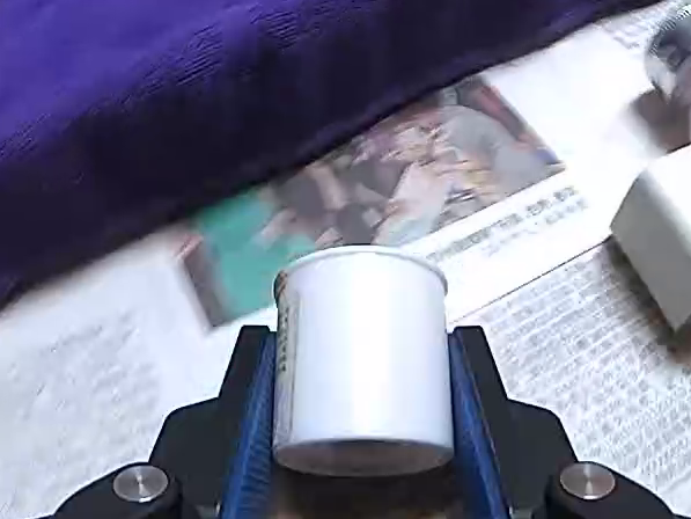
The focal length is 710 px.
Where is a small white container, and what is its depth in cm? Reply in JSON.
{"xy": [360, 337], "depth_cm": 10.2}
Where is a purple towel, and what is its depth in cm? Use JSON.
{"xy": [181, 39], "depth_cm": 13.3}
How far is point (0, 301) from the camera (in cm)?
13.6
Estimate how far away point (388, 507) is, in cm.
11.5
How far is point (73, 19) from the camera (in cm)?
18.7
